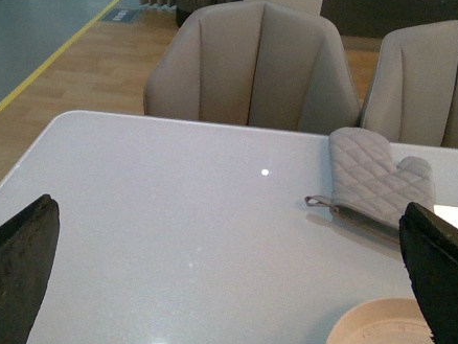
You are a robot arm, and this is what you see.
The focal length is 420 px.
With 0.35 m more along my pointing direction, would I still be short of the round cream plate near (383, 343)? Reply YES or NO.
NO
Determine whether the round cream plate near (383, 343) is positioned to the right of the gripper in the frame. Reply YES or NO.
YES
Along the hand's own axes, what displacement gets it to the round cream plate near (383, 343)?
0.188 m right, 0.330 m down, 0.173 m forward
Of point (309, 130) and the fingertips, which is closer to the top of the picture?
point (309, 130)
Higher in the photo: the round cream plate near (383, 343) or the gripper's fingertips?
the gripper's fingertips
